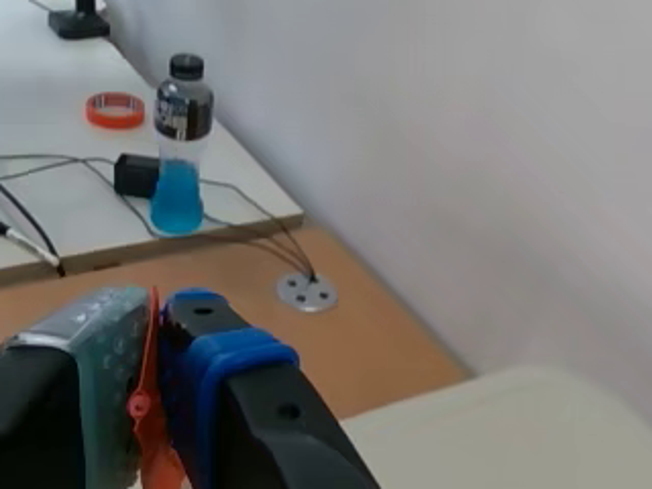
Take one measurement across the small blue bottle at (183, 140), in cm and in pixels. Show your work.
True size ≈ 22.7 cm
Edge pixels: (179, 235), (187, 56)
Apparent size = √((187 - 179)² + (235 - 56)²) = 179 px
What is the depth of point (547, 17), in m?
0.69
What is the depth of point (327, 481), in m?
0.08
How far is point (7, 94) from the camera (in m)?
1.27
